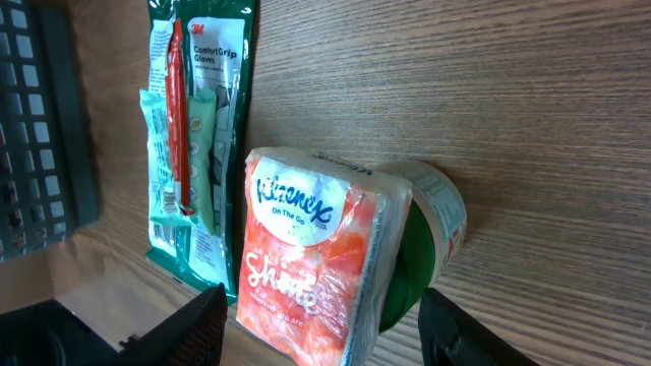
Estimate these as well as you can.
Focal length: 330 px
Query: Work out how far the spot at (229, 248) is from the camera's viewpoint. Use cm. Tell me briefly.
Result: I'd estimate 29.9 cm.
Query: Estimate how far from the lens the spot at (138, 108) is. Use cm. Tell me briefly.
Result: Estimated at 37.6 cm.
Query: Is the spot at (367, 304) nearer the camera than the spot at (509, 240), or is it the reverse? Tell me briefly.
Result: Pretty sure it's the spot at (367, 304).
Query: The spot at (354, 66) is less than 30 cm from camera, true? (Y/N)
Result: Y.
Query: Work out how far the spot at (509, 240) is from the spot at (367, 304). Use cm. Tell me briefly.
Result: About 10.7 cm apart.
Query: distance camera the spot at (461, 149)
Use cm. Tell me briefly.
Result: The depth is 17.7 cm.
